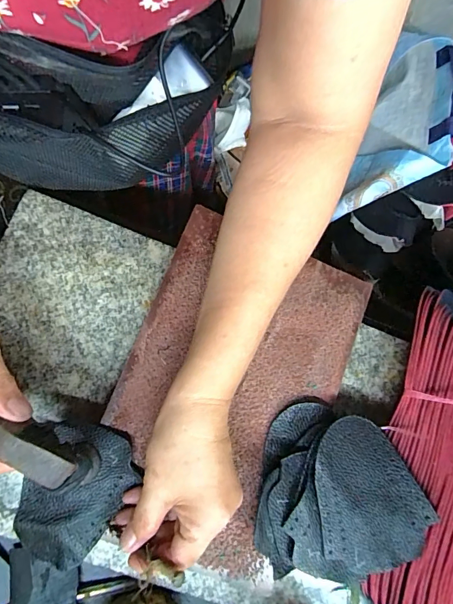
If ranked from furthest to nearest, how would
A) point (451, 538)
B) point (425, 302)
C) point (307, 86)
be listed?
1. point (425, 302)
2. point (451, 538)
3. point (307, 86)

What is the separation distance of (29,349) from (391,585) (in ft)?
1.178

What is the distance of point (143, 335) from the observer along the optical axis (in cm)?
31.7

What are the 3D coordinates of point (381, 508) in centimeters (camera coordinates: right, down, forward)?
(12.3, 16.4, 30.2)

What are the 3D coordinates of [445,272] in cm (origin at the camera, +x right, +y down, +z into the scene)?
(33.0, -4.4, 57.2)

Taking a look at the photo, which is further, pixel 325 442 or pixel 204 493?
pixel 325 442

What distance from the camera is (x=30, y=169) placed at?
0.322m

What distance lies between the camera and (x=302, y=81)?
0.732ft

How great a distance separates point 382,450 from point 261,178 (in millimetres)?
236

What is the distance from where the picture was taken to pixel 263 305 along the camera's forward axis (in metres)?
0.262

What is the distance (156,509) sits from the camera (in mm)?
254

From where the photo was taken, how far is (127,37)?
0.242 metres

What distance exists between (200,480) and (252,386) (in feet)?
0.330

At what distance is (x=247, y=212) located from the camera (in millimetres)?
266

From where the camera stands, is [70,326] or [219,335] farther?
[70,326]

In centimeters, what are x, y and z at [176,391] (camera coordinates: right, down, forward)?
(-3.4, 6.0, 25.7)

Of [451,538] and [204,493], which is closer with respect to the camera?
[204,493]

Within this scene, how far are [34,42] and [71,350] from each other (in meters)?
0.224

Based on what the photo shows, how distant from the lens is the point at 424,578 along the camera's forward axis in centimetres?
30.0

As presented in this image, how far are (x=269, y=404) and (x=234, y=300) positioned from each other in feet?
0.374

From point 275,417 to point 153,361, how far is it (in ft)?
0.372

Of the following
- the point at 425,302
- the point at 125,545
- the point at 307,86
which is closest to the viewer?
the point at 307,86

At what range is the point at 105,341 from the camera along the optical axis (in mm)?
332
